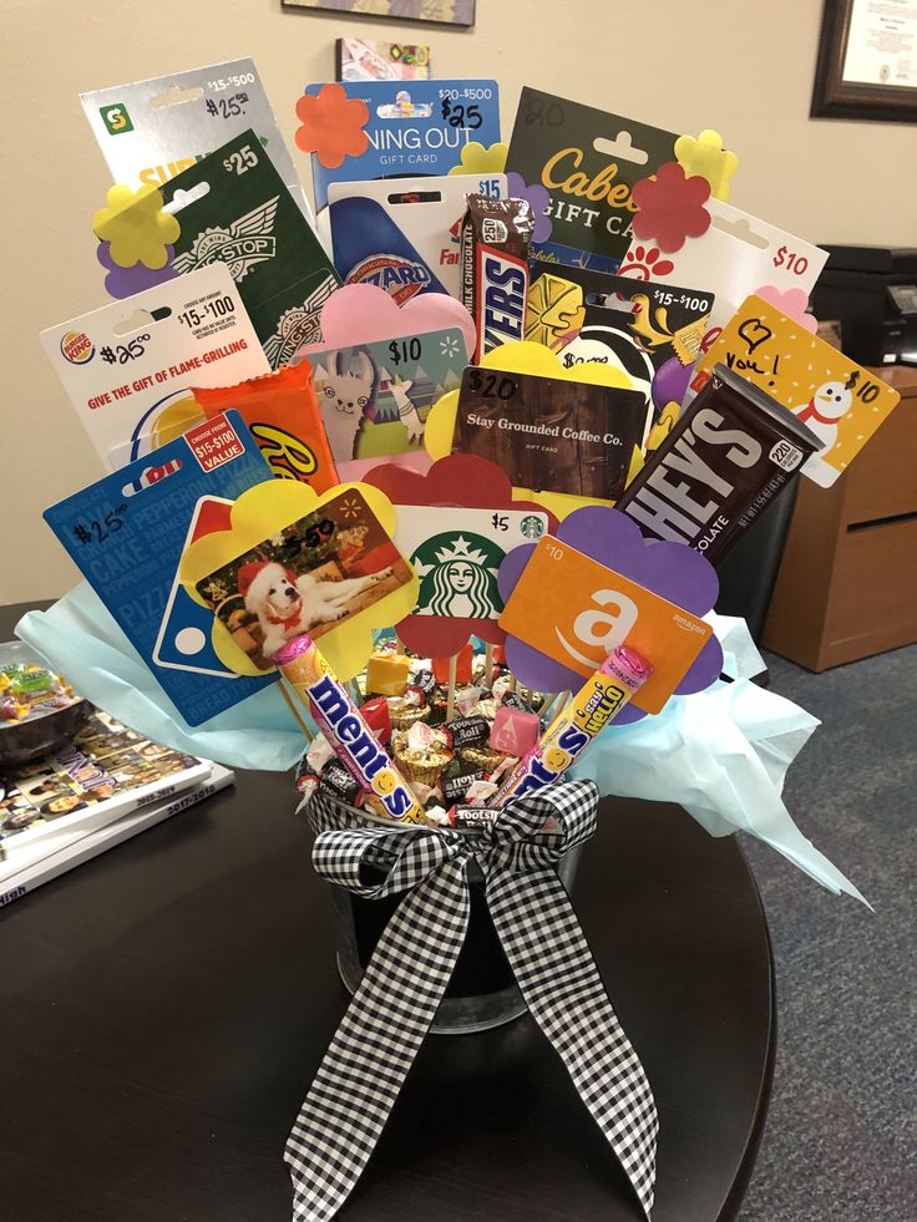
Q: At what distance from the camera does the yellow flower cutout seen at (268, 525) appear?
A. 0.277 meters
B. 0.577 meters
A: B
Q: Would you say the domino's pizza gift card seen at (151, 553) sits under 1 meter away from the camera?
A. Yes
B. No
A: A
